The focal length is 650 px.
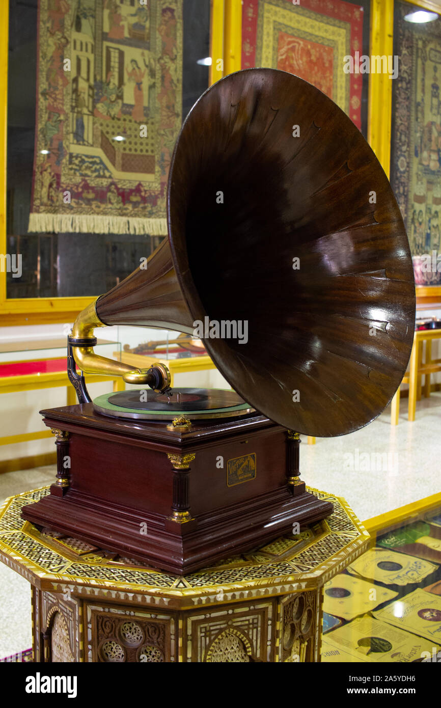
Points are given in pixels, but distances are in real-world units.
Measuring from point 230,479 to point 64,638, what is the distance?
47 cm

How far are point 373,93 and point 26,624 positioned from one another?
513 cm

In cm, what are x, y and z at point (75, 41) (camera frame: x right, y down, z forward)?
(-84, -181, 378)

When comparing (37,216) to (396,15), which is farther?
(396,15)

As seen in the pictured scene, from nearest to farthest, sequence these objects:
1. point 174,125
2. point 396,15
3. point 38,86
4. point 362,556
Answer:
point 362,556 < point 38,86 < point 174,125 < point 396,15

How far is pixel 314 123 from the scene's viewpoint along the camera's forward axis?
123cm

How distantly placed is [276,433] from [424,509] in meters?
2.08

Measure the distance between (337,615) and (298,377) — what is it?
1289mm

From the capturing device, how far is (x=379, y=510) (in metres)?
3.12

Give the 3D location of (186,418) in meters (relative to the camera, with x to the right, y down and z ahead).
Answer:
(-0.06, 0.12, 1.17)

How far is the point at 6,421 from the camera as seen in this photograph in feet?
12.4

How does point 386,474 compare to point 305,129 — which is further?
point 386,474

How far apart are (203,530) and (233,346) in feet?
1.10

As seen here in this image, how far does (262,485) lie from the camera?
130 centimetres

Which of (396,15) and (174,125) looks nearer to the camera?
(174,125)

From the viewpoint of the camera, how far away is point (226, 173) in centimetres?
122

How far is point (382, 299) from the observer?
1.29 m

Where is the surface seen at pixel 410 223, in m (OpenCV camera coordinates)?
(1.80, -1.23, 6.14)

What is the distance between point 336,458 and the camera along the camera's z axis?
13.4ft

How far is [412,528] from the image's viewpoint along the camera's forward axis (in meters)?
2.89

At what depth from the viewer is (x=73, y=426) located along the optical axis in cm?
130

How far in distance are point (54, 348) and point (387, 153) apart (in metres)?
3.78

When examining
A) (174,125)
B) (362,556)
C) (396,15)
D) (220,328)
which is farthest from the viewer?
(396,15)
